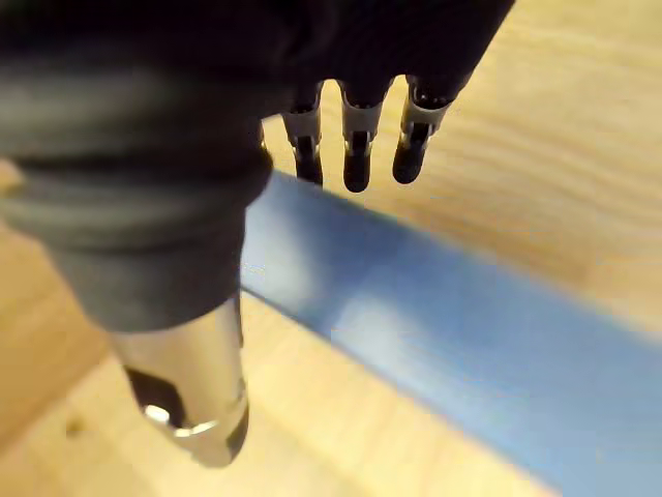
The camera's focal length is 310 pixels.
1. Depth reading at the surface at x=649, y=406? Answer in cm. Round it. Use a full sentence.
The depth of the surface at x=649, y=406 is 8cm.
2. The surface at x=547, y=322 is how far from the camera? Answer in cm. Round it. Use a full sentence.
Relative to the camera, the surface at x=547, y=322 sits at a depth of 9cm.
3. Of the surface at x=639, y=341 and the surface at x=429, y=111, which is a longer way from the camera? Use a full sentence.
Comparing how far the surface at x=639, y=341 and the surface at x=429, y=111 are from the camera, the farther is the surface at x=429, y=111.
4. Can you tell if the surface at x=289, y=103 is closer to the camera than the surface at x=504, y=406?
Yes
